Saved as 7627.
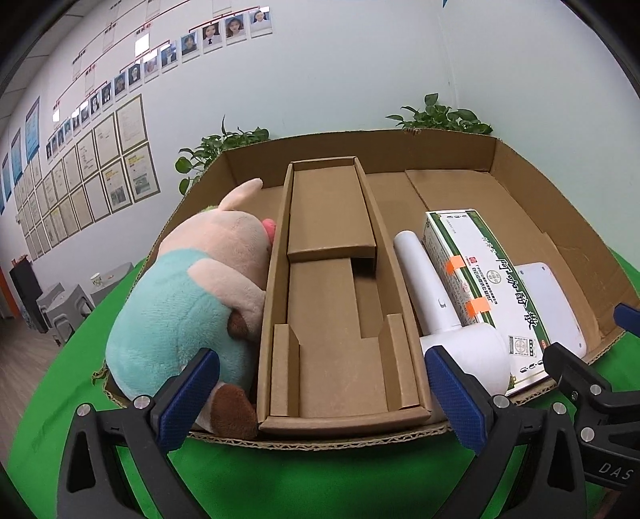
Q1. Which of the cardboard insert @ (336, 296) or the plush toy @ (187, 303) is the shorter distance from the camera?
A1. That would be the plush toy.

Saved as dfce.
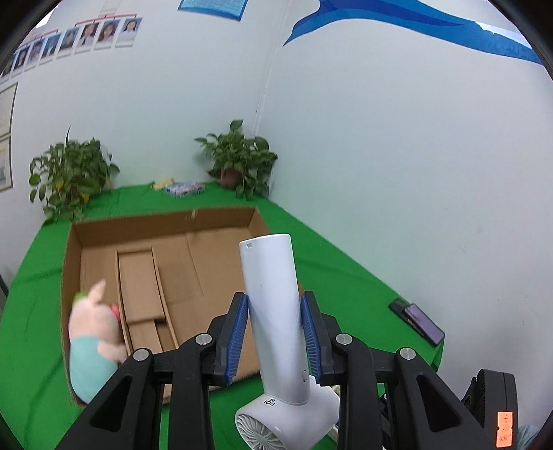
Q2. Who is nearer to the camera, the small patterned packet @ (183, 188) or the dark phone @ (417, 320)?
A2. It looks like the dark phone is nearer.

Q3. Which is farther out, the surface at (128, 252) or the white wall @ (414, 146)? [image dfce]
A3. The white wall @ (414, 146) sits farther back.

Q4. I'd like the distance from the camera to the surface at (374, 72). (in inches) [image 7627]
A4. 35.3 inches.

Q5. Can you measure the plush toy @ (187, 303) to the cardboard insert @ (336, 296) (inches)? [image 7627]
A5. About 3.7 inches apart.

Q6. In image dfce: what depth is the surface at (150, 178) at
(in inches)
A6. Its depth is about 46.9 inches.

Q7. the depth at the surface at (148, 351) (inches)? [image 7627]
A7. Somewhere near 3.6 inches.

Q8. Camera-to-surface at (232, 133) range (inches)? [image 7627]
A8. Approximately 40.4 inches.

